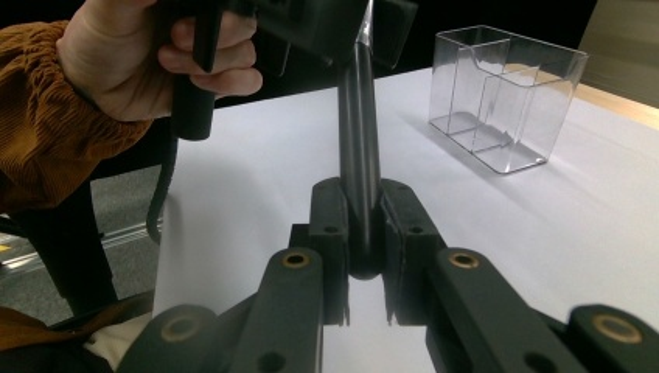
Between point column 28, row 350 and point column 617, row 84, the object deeper in the scene is point column 617, row 84.
Of point column 209, row 115 and point column 199, row 243, the camera is closer to point column 209, row 115.
A string stretched from point column 470, row 210 to point column 28, row 350 would measure 38.4 centimetres.
From the viewpoint of this photo, point column 564, row 247 is 23.7 centimetres away.
Measured point to point, point column 564, row 247 and point column 209, row 115 are 25.7 centimetres apart.
The estimated depth of point column 627, row 258 from the camera is 22.5 centimetres.
